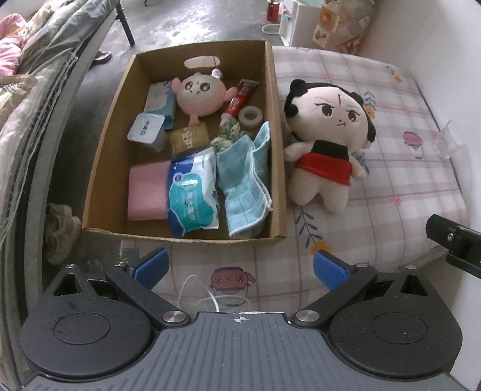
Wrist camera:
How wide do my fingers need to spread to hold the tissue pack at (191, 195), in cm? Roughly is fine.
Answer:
7 cm
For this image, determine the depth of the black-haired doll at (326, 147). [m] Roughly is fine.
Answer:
0.31 m
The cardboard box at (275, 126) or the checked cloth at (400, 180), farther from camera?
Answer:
the checked cloth
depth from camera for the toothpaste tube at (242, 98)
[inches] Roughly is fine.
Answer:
16 in
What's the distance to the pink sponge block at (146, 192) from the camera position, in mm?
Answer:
355 mm
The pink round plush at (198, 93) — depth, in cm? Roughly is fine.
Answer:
37 cm
